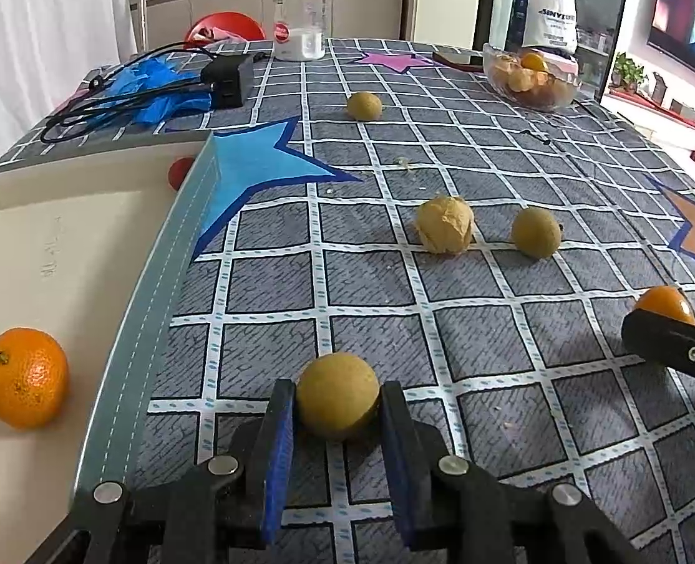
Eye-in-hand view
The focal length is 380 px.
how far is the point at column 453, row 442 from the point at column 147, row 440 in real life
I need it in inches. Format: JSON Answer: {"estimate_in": 4.1}
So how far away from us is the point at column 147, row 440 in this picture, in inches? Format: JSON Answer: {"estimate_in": 4.4}
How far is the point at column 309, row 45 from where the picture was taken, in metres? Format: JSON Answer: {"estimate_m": 0.431}
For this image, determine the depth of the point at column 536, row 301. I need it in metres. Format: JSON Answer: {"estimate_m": 0.163}
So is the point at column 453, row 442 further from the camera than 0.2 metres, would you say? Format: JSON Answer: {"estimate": false}
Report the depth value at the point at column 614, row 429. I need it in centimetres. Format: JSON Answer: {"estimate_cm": 11.8}
